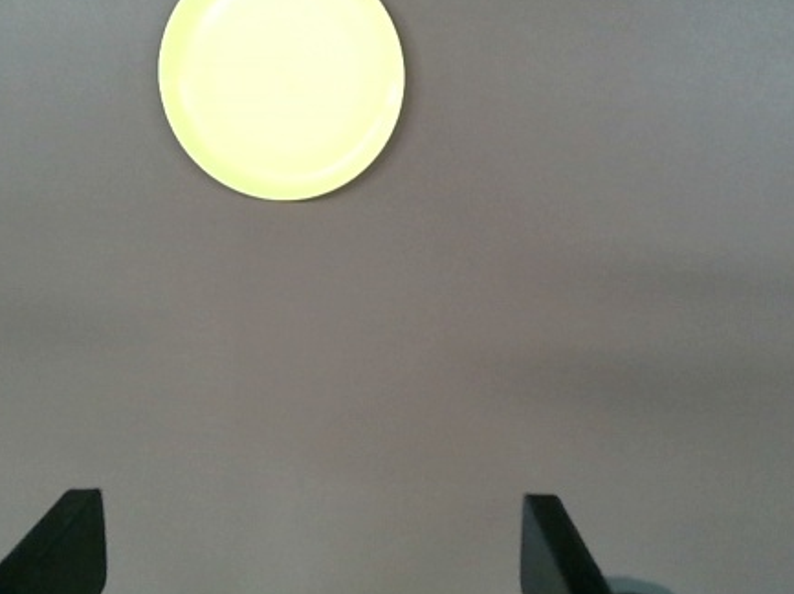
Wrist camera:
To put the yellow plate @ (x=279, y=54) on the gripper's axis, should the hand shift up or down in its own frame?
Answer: Up
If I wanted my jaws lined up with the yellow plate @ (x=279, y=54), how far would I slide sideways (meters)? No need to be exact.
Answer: Left by 0.05 meters
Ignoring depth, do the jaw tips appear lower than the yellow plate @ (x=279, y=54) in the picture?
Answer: Yes
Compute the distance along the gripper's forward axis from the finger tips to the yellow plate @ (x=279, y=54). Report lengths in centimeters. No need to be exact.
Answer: 40 centimeters
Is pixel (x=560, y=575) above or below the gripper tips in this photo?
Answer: Below
